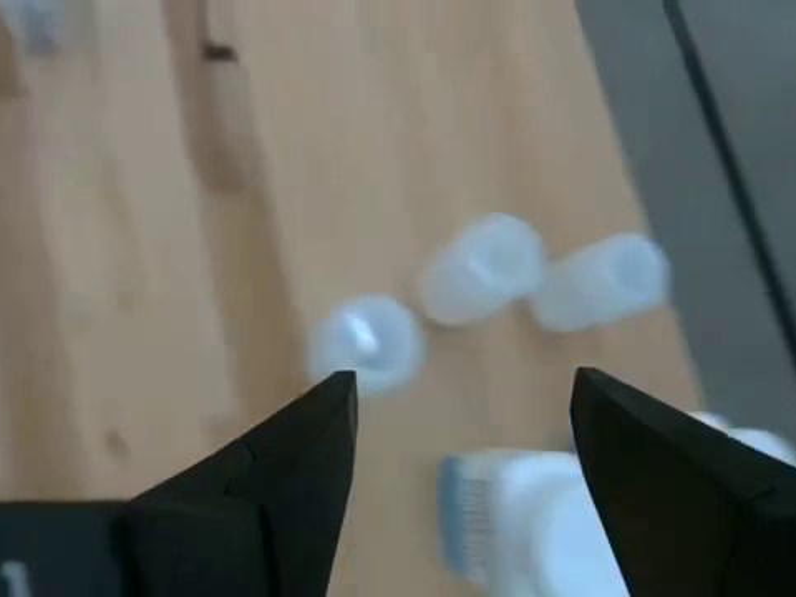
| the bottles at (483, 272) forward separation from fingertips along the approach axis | 8.4 cm |
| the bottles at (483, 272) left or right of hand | right |
